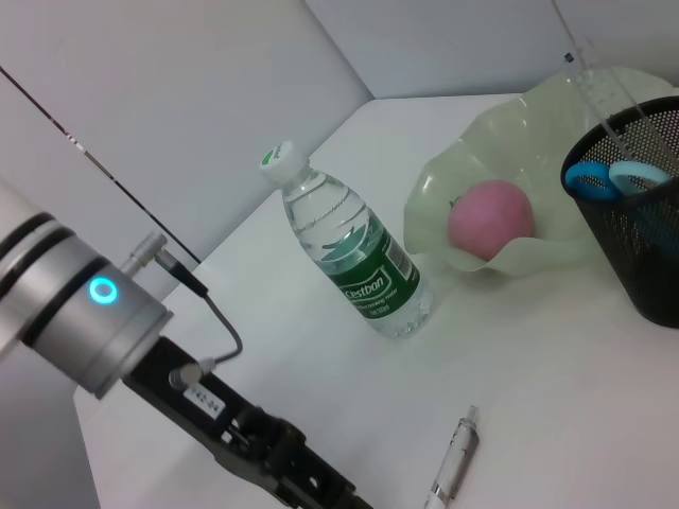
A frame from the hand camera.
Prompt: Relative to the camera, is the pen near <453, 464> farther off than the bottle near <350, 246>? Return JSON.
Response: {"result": false}

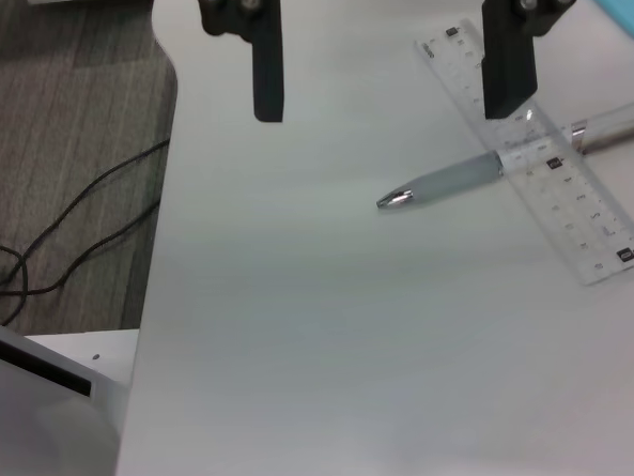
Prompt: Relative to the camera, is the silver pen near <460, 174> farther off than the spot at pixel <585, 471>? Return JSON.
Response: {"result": true}

